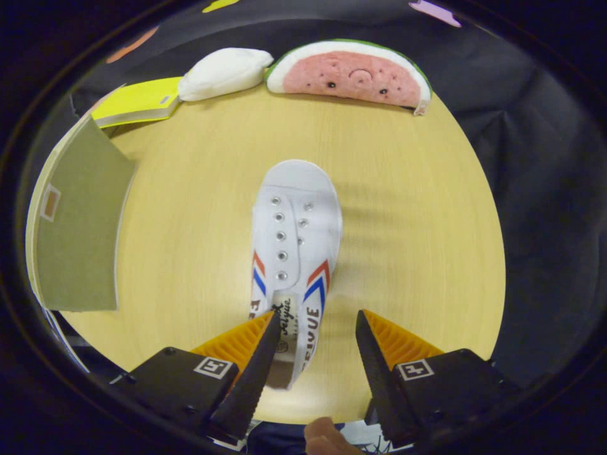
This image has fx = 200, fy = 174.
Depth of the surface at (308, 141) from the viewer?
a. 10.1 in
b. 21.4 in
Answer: a
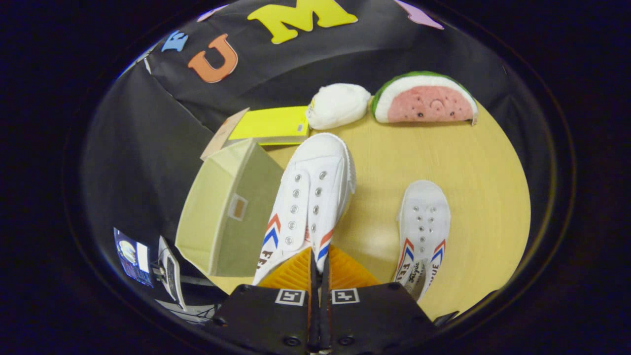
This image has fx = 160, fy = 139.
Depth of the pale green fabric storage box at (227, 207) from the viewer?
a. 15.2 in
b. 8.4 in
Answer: b
